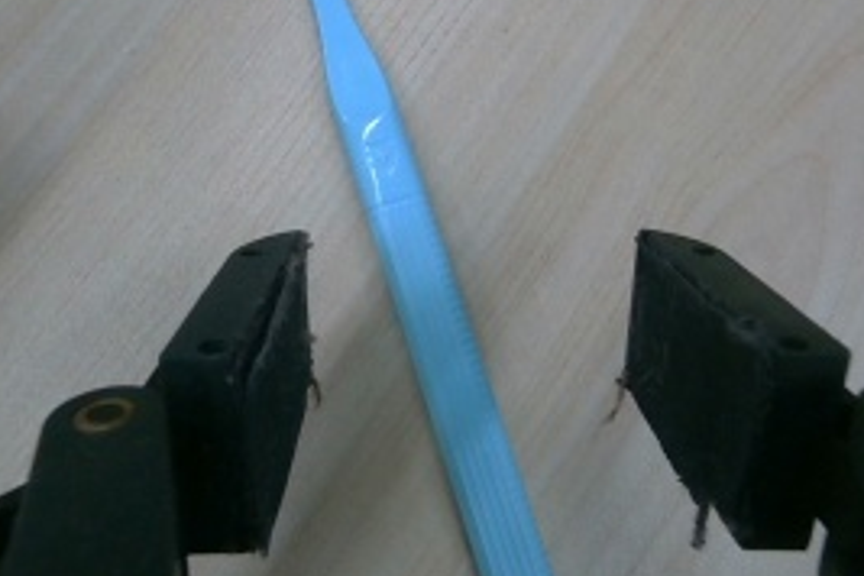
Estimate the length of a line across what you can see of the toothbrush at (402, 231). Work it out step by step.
True size: about 1.2 cm
Edge pixels: (375, 240), (434, 221)
Size in pixels = sqrt((434 - 375)^2 + (240 - 221)^2) = 62 px
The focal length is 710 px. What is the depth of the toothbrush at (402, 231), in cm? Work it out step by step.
Depth = focal length * true size / size in pixels = 710 * 1.2 / 62 = 13.7 cm
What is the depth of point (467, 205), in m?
0.14
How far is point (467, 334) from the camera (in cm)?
13.1
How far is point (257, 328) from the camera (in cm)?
7.7
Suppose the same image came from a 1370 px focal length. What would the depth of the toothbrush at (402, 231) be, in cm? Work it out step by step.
Depth = focal length * true size / size in pixels = 1370 * 1.2 / 62 = 26.5 cm
